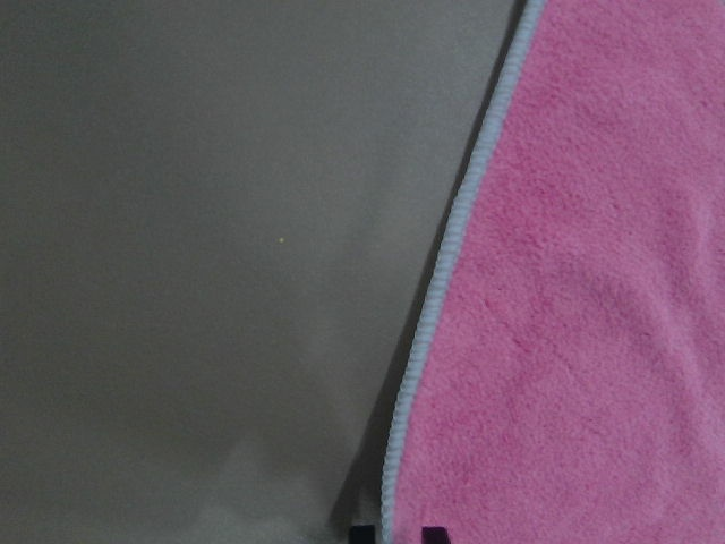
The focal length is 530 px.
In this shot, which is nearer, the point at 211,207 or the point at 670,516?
the point at 211,207

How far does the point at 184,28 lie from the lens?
5.64 inches

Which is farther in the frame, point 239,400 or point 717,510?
point 717,510

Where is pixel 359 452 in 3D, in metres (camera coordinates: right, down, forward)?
(-0.001, 0.056, 0.166)

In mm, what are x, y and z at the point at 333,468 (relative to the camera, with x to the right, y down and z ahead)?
(-9, 60, 163)

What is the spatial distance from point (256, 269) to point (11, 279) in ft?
0.20

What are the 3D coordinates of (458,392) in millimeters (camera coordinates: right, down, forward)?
(31, 39, 172)

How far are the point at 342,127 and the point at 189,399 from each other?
0.299ft

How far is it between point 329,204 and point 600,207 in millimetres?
99

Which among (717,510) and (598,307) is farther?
(717,510)

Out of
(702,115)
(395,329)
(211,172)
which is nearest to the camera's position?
(211,172)

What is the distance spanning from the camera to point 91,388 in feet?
0.46

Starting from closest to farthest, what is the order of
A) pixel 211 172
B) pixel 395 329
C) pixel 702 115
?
pixel 211 172 → pixel 395 329 → pixel 702 115

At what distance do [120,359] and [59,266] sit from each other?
2.9cm

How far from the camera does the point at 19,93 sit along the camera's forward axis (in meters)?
0.13

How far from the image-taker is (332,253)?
0.525 feet

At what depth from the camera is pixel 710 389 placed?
0.21 meters

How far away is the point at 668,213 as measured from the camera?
19.7cm

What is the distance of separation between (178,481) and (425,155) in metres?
0.12

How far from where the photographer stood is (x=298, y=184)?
0.16 metres

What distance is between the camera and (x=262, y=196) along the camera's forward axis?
0.500ft

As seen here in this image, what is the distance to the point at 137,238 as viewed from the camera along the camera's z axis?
5.60 inches

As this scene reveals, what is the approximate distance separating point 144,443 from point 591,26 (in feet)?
0.65
